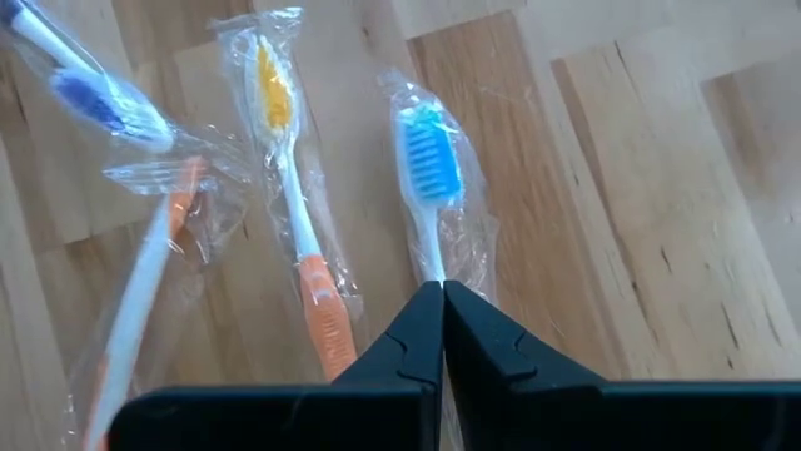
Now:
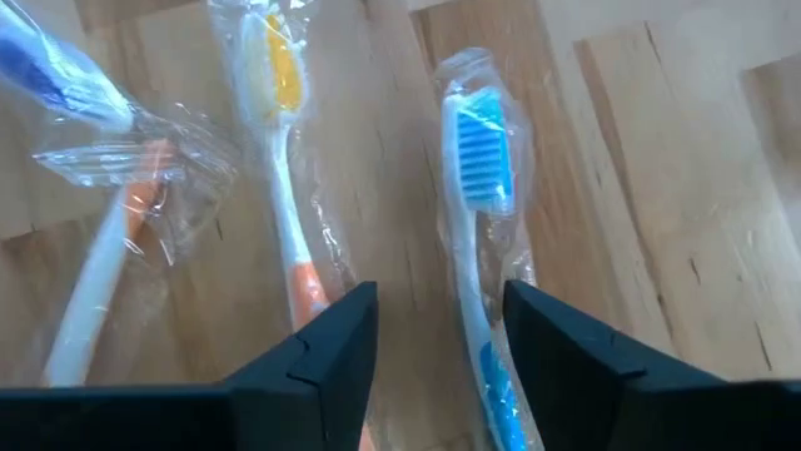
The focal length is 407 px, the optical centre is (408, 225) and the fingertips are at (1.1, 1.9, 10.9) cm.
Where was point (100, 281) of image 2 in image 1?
[149, 276]
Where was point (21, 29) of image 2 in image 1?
[87, 70]
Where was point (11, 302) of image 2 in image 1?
[75, 296]
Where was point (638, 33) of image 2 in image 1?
[609, 50]
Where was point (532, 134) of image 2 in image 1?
[515, 142]
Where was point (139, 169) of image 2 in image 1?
[181, 181]
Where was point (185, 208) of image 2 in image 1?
[217, 213]
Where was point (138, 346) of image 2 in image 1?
[180, 332]
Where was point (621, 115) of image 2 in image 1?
[595, 124]
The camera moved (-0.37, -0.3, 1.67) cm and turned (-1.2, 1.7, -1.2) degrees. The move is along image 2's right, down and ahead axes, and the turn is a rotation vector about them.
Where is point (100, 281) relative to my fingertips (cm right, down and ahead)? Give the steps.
In image 1: (149, 276)
Lens distortion: small
Corrected for the turn = (149, 276) rotated by (1.2, -1.7, 1.2) degrees = (131, 263)
Disparity in x = 131 - 100 = 31 px
Pixels from centre = 131 - 408 = -277 px
Depth = (focal length · move right - pixels from centre · move ahead) / disparity = (407 · (-0.37) - (-277) · 1.67) / 31 = (-150.59 - (-462.59)) / 31 = 312 / 31 = 10.1 cm
Right of the camera ≈ -7.8 cm
Down from the camera ≈ 1.4 cm
From the fingertips = (right, down, depth) - fingertips = (-7.8, 1.4, 10.1) - (1.1, 1.9, 10.9) = (-8.9, -0.5, -0.8) cm
Would the fingertips close on that exact spot? no
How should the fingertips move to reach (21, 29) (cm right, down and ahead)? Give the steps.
In image 1: (87, 70)
Lens distortion: small
Corrected for the turn = (87, 70) rotated by (1.2, -1.7, 1.2) degrees = (68, 49)
Disparity in x = 68 - 21 = 47 px
Pixels from centre = 68 - 408 = -340 px
Depth = (focal length · move right - pixels from centre · move ahead) / disparity = (407 · (-0.37) - (-340) · 1.67) / 47 = (-150.59 - (-567.8)) / 47 = 417.21 / 47 = 8.9 cm
Right of the camera = (x - centre x) · depth / focal length = (21 - 408) · 8.9 / 407 = -8.5 cm
Down from the camera = (y - centre y) · depth / focal length = (29 - 225) · 8.9 / 407 = -4.3 cm
From the fingertips = (right, down, depth) - fingertips = (-8.5, -4.3, 8.9) - (1.1, 1.9, 10.9) = (-9.6, -6.2, -2.0) cm
Would the fingertips close on that exact spot? no
